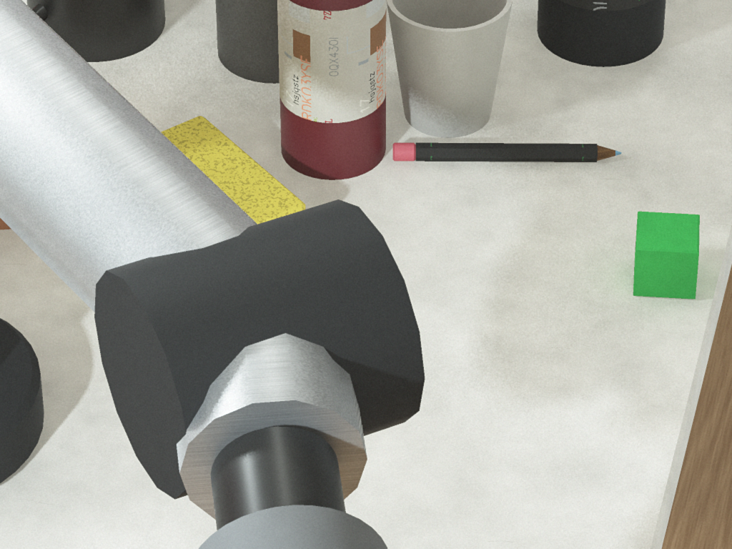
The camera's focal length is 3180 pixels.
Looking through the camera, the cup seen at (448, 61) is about 5.9 ft away.
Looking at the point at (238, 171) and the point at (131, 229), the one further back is the point at (238, 171).
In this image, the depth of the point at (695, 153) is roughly 6.0 ft.
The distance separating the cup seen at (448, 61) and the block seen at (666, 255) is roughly 0.6 ft.
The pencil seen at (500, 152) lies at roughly 5.9 ft from the camera.
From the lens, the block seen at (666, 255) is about 5.6 ft away.
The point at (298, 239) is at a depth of 4.4 ft.
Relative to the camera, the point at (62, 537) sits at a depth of 5.2 ft.
